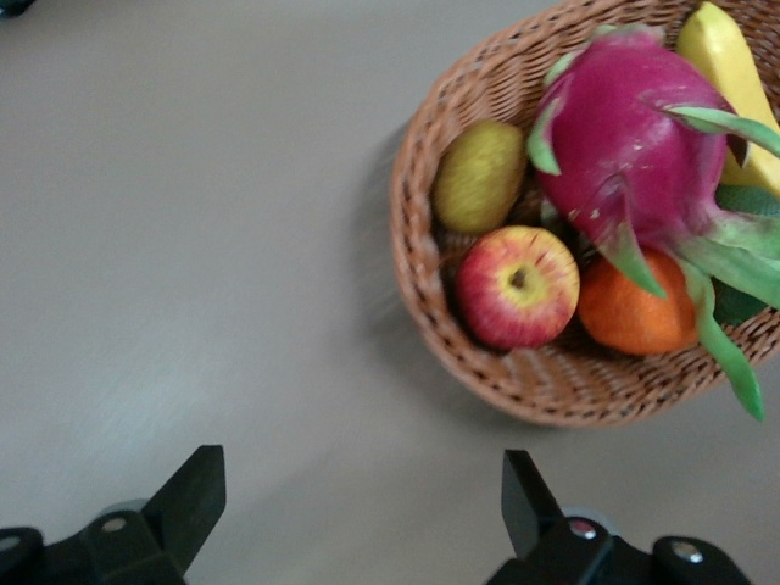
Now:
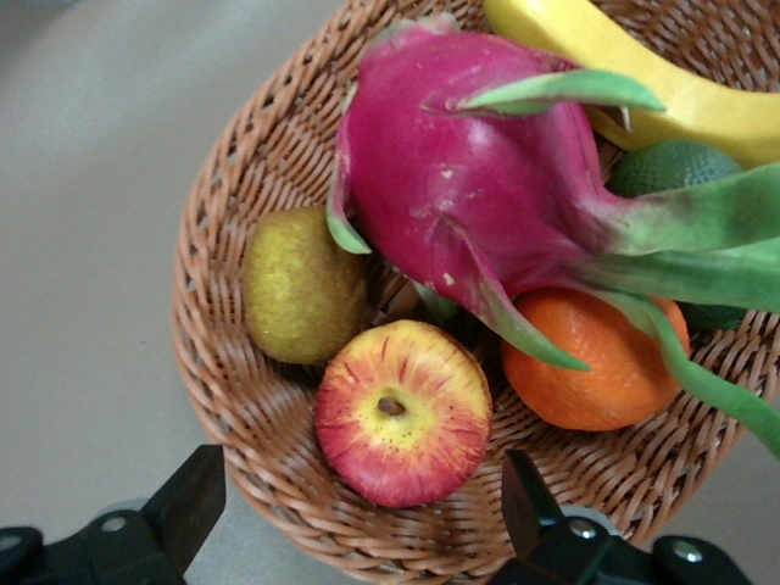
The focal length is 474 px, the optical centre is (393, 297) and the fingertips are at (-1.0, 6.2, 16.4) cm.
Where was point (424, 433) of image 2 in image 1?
[536, 302]
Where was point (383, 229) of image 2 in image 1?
[567, 164]
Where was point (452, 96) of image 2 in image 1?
[662, 99]
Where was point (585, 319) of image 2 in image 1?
[660, 275]
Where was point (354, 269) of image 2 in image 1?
[521, 182]
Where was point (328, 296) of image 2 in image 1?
[505, 192]
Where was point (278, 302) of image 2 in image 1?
[475, 182]
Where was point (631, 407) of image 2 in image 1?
[662, 340]
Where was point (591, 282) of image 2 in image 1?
[680, 252]
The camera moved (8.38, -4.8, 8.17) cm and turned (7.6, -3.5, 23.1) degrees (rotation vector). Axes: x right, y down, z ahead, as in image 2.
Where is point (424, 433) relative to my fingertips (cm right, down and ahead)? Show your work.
Same point in image 1: (536, 302)
Lens distortion: small
Corrected for the turn = (536, 302) rotated by (-7.6, 3.5, -23.1) degrees = (571, 300)
Disparity in x = 571 − 424 = 147 px
Pixels from centre = 571 − 393 = 178 px
Depth = (focal length × move right − pixels from centre × move ahead) / disparity = (474 × 8.38 − 178 × 8.17) / 147 = (3972.12 − 1454.26) / 147 = 2517.86 / 147 = 17.1 cm
Right of the camera = (x − centre x) × depth / focal length = (424 − 393) × 17.1 / 474 = 1.1 cm
Down from the camera = (y − centre y) × depth / focal length = (433 − 297) × 17.1 / 474 = 4.9 cm
Offset = (right, down, depth) − fingertips = (1.1, 4.9, 17.1) − (-1.0, 6.2, 16.4) = (2.1, -1.3, 0.7) cm
Between the fingers? maybe
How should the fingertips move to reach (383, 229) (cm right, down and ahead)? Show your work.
Same point in image 1: (567, 164)
Lens distortion: small
Corrected for the turn = (567, 164) rotated by (-7.6, 3.5, -23.1) degrees = (539, 165)
Disparity in x = 539 − 383 = 156 px
Pixels from centre = 539 − 393 = 146 px
Depth = (focal length × move right − pixels from centre × move ahead) / disparity = (474 × 8.38 − 146 × 8.17) / 156 = (3972.12 − 1192.82) / 156 = 2779.3 / 156 = 17.8 cm
Right of the camera = (x − centre x) × depth / focal length = (383 − 393) × 17.8 / 474 = -0.4 cm
Down from the camera = (y − centre y) × depth / focal length = (229 − 297) × 17.8 / 474 = -2.6 cm
Offset = (right, down, depth) − fingertips = (-0.4, -2.6, 17.8) − (-1.0, 6.2, 16.4) = (0.6, -8.8, 1.4) cm
Between the fingers? no
